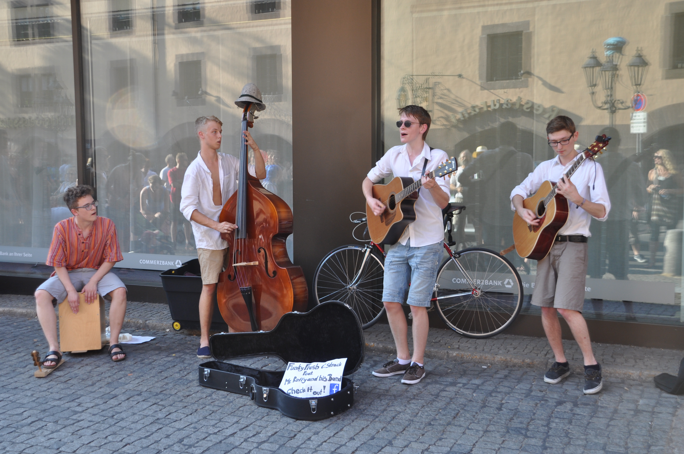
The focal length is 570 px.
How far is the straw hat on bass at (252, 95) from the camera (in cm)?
474.2
